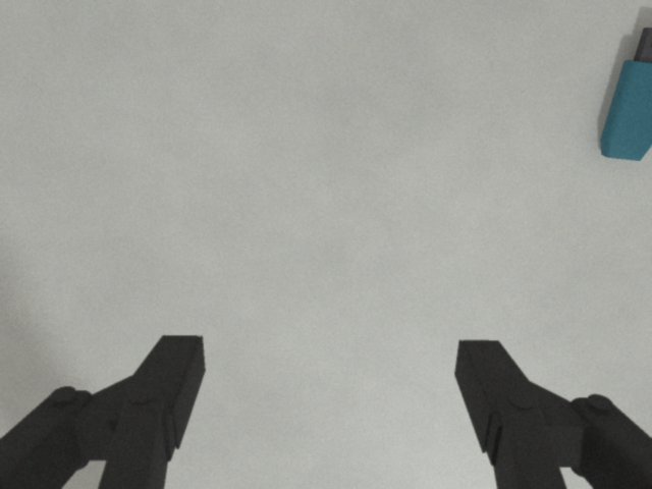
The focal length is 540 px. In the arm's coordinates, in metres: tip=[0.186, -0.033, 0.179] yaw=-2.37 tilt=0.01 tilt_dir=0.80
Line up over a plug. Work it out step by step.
Plug: pixel (631, 107)
Where the gripper would land: (332, 202)
Offset right in the picture ≈ 0.115 m
Offset up in the picture ≈ 0.044 m
Picture right, in the arm's axes = (cos(yaw), sin(yaw)) = (cos(-2.37), sin(-2.37)) = (-0.717, -0.697)
Picture up, in the arm's axes = (-sin(yaw), cos(yaw)) = (0.697, -0.717)
Move = offset right · picture right + offset up · picture up = 0.115 · (-0.717, -0.697) + 0.044 · (0.697, -0.717) = (-0.052, -0.112) m
Target = tip + move = (0.186, -0.033) + (-0.052, -0.112) = (0.134, -0.145) m
Distance to move = √((-0.052)² + (-0.112)²) = 0.123 m
Lined up before the move (within 0.02 m)? 0.123 ≥ 0.02, so no
